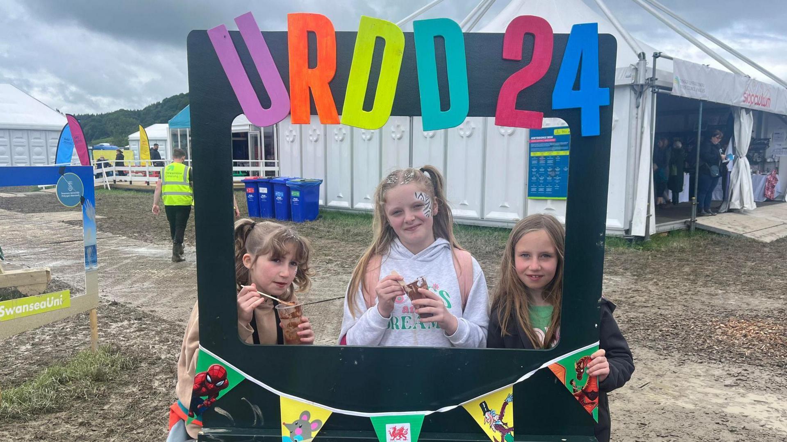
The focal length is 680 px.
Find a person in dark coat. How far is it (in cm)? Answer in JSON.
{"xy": [543, 307], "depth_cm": 188.8}
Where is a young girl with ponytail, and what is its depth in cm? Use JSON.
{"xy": [255, 311], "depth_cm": 189.5}
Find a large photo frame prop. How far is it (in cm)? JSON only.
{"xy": [401, 370], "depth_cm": 164.1}
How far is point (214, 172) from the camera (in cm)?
158.2
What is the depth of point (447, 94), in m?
1.557
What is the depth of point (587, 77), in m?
1.533
